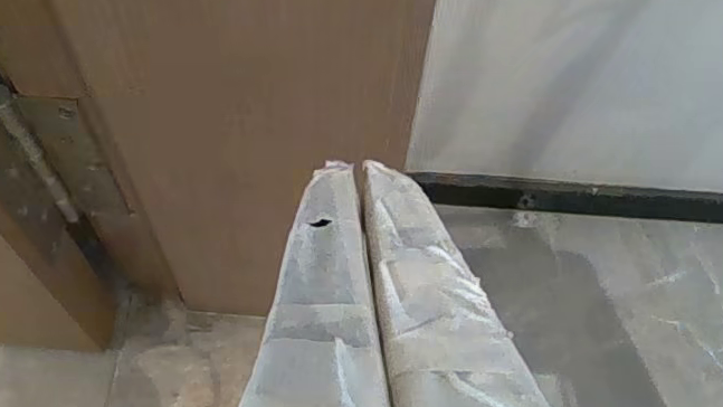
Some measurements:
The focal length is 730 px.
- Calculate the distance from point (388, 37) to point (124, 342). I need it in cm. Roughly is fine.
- 49 cm
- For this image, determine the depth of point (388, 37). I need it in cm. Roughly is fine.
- 36 cm
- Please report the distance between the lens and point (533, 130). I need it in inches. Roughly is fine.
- 28 in
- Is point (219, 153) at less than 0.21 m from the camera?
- No
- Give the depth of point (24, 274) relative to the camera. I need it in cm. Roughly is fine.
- 51 cm
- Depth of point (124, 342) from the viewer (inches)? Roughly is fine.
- 28 in
